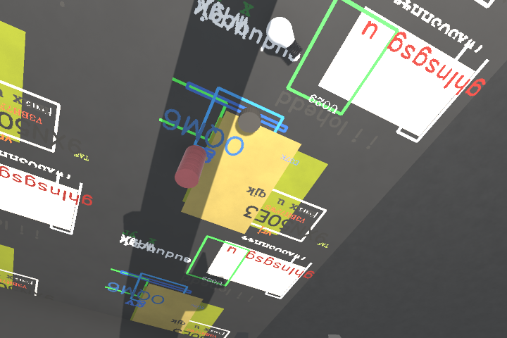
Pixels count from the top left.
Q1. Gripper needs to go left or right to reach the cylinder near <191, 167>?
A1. left

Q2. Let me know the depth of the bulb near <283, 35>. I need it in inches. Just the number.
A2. 12.8

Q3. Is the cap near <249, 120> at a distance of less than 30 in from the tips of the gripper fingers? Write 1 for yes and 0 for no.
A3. 1

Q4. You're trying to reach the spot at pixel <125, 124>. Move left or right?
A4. left

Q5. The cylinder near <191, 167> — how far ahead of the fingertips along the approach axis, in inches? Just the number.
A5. 10.1

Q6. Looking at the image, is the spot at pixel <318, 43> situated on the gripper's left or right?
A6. right

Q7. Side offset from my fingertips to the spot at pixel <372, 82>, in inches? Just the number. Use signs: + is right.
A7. 4.4

